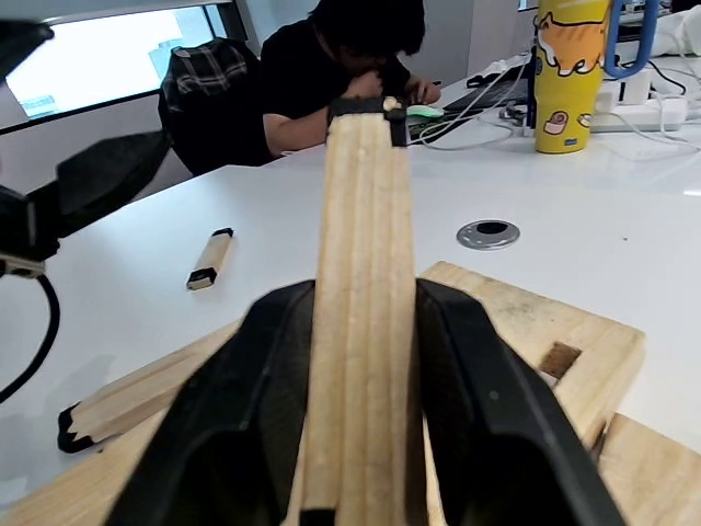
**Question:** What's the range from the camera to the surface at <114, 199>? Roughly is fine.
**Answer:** 0.13 metres

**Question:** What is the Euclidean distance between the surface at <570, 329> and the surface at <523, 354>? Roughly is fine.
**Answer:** 0.03 metres

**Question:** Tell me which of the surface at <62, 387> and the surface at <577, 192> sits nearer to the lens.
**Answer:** the surface at <62, 387>

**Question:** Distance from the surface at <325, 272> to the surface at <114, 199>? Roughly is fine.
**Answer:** 0.10 metres

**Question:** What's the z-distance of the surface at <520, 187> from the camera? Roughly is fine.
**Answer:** 0.41 metres

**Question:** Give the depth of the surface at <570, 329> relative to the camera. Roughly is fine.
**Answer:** 0.18 metres

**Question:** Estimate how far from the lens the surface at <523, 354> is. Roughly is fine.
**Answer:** 0.18 metres

